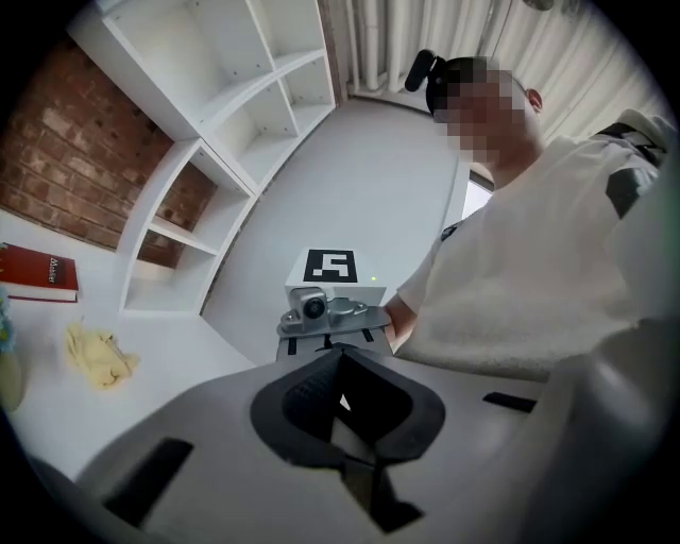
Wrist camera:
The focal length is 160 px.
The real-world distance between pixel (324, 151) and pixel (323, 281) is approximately 1.134 m.
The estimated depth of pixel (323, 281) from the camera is 0.144 m.
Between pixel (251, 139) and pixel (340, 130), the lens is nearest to pixel (251, 139).
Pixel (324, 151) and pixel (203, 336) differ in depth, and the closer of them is pixel (203, 336).
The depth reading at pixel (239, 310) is 0.798 m.
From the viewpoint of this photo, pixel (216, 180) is 0.477 m away.
